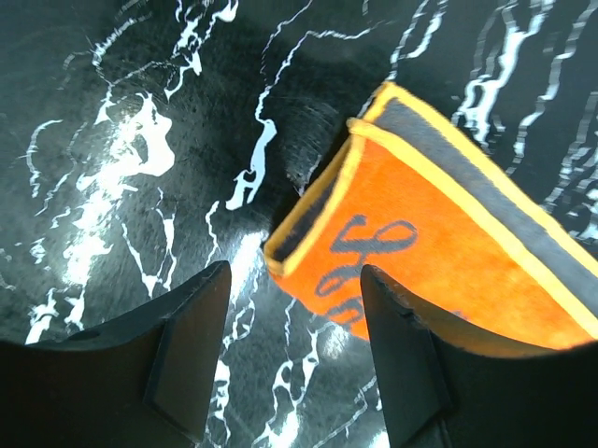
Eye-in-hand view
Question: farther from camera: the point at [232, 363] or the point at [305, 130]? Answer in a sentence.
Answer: Of the point at [232, 363] and the point at [305, 130], the one sitting further away is the point at [232, 363].

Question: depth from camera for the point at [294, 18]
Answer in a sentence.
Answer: The distance between the camera and the point at [294, 18] comes out to 17.8 centimeters.

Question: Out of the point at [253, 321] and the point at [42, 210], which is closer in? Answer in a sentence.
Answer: Depth-wise, of the point at [253, 321] and the point at [42, 210], the nearer is the point at [42, 210].

